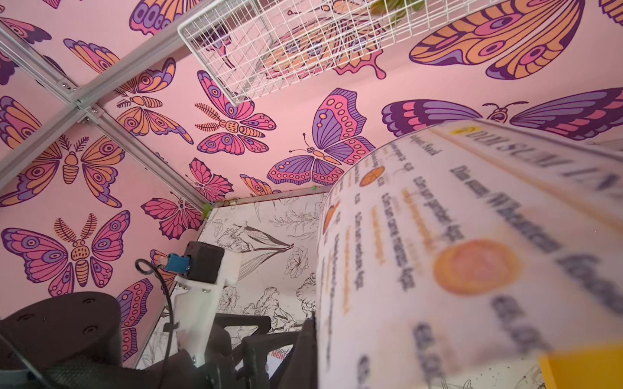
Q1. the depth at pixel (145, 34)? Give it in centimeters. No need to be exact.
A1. 44 cm

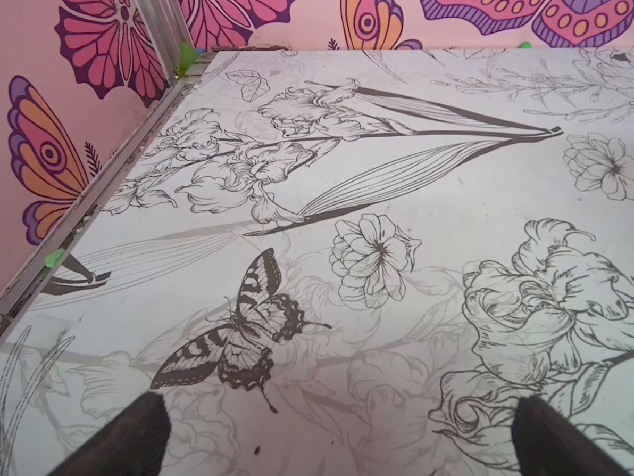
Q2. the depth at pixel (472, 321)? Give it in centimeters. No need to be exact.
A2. 18 cm

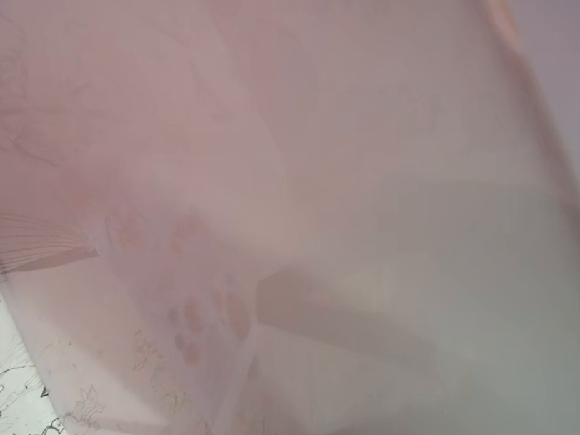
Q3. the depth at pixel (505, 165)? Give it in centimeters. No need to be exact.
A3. 6 cm

